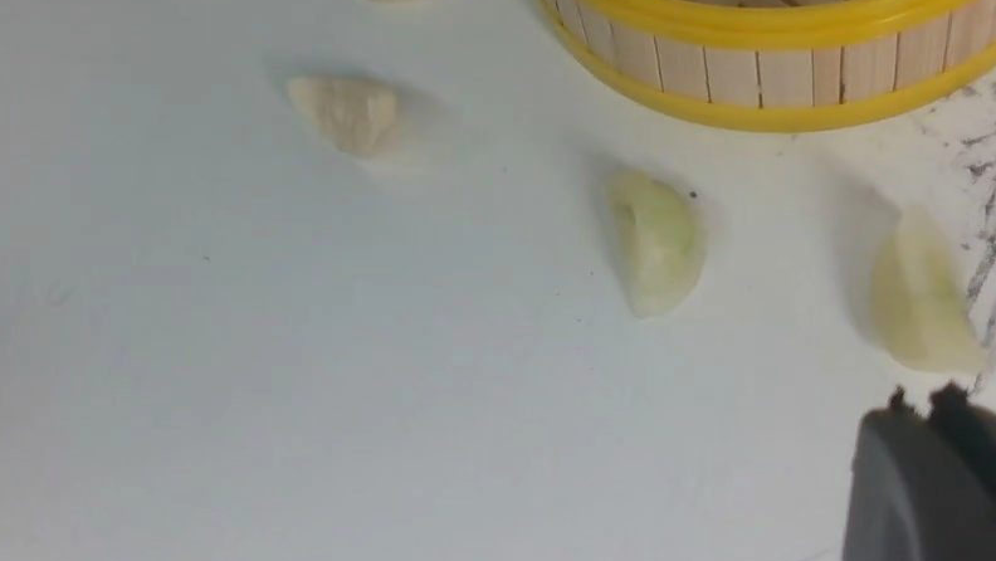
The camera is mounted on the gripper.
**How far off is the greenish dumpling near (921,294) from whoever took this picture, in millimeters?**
The greenish dumpling near (921,294) sits about 365 millimeters away.

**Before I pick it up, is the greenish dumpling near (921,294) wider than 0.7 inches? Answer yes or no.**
yes

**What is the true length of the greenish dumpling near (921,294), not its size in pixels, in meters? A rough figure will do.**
About 0.05 meters.

